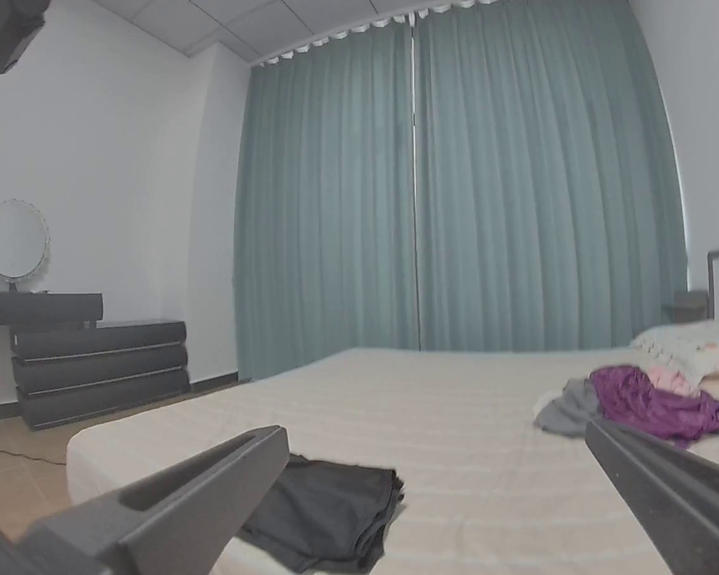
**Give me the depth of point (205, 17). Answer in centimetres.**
211.2 cm

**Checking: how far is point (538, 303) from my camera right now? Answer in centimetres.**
172.2 cm

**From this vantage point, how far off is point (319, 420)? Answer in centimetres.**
84.8 cm

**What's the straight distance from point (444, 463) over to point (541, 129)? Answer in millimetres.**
1962 mm

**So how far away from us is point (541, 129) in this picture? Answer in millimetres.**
1674 mm

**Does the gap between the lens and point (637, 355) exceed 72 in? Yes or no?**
No

